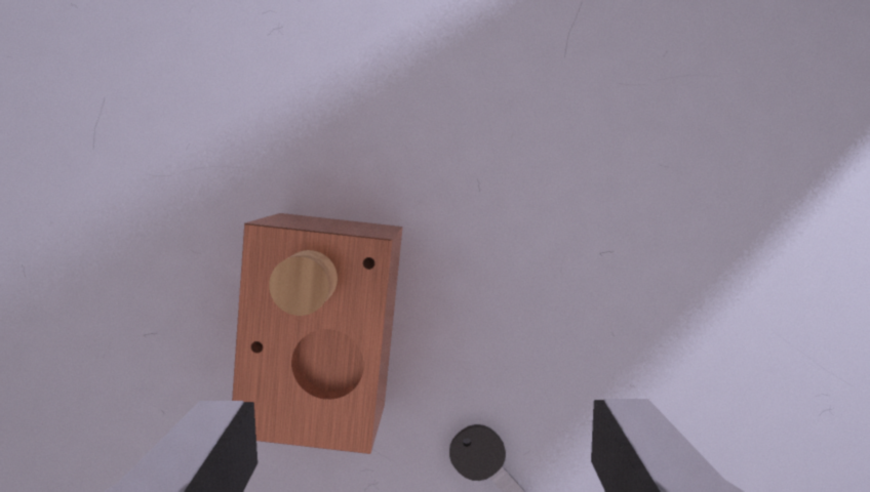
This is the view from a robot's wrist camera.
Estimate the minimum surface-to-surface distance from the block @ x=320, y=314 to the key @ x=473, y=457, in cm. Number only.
3
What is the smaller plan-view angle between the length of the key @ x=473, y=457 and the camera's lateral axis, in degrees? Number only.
49
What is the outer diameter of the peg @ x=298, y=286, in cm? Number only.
2
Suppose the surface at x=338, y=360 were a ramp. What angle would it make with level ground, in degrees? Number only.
0
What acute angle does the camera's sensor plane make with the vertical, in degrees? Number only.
83
